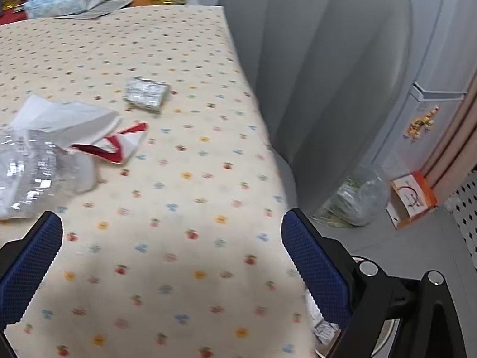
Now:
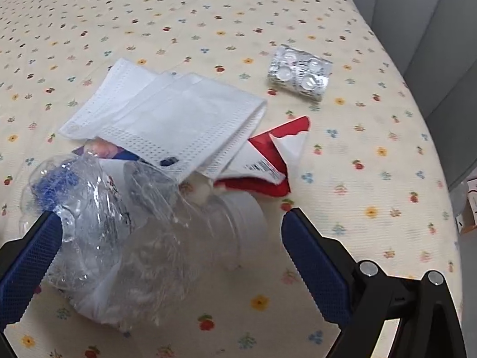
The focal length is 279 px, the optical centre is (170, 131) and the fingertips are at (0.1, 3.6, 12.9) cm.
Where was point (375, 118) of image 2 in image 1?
[205, 118]
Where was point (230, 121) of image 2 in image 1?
[92, 125]
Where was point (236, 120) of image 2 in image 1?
[96, 124]
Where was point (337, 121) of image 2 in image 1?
[172, 123]
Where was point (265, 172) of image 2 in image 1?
[102, 145]
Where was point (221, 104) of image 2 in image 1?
[88, 114]
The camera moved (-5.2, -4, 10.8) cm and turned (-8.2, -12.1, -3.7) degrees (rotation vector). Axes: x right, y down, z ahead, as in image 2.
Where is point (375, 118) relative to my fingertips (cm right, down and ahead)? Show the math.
In image 1: (205, 118)
Lens distortion: too large to triangulate
Depth ≈ 16.5 cm
Right of the camera ≈ 15.2 cm
Down from the camera ≈ -1.0 cm
Offset = (right, down, depth) - fingertips = (15.2, -1.0, 16.5) - (0.1, 3.6, 12.9) = (15.1, -4.6, 3.6) cm
Between the fingers? no
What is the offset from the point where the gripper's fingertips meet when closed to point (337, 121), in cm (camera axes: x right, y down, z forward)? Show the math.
In image 1: (172, 123)
Lens distortion: too large to triangulate
Depth ≈ 16.7 cm
Right of the camera ≈ 11.5 cm
Down from the camera ≈ -0.7 cm
Offset = (right, down, depth) - fingertips = (11.5, -0.7, 16.7) - (0.1, 3.6, 12.9) = (11.4, -4.3, 3.8) cm
Between the fingers? no
